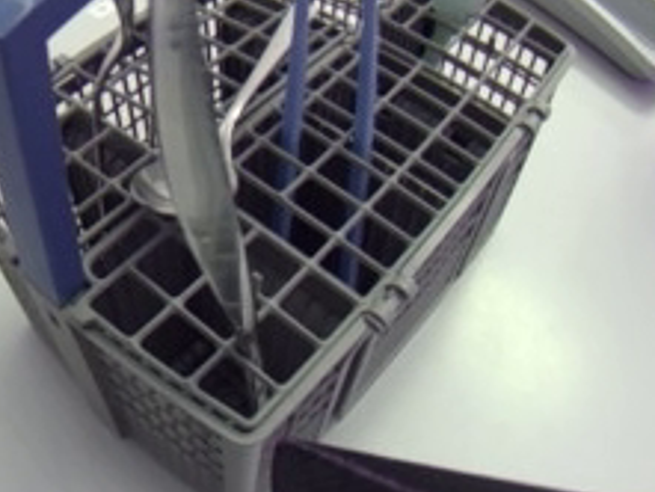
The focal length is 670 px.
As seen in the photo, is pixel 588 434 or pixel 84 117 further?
pixel 588 434

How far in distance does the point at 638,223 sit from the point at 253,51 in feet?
0.853

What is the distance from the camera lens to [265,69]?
0.741 ft

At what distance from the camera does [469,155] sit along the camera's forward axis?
0.220 m

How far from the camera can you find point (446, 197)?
0.217 metres

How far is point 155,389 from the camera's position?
0.170 m

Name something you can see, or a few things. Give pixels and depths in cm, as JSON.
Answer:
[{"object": "basket", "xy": [203, 389], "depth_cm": 16.6}]

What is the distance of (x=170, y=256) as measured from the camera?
187 mm

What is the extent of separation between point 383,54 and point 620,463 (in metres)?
0.214

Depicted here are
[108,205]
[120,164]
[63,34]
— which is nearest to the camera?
[108,205]

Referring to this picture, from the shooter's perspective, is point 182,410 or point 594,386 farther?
point 594,386

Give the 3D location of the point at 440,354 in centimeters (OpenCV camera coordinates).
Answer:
(5.5, 4.9, 31.5)

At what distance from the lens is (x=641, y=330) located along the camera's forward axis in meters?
0.336

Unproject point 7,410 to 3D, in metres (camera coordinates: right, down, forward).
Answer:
(-0.141, 0.075, 0.271)

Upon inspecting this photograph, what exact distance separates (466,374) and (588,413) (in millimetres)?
67

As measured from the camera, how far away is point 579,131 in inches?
16.35

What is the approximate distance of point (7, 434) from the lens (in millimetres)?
265

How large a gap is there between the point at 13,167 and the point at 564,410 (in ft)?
0.879
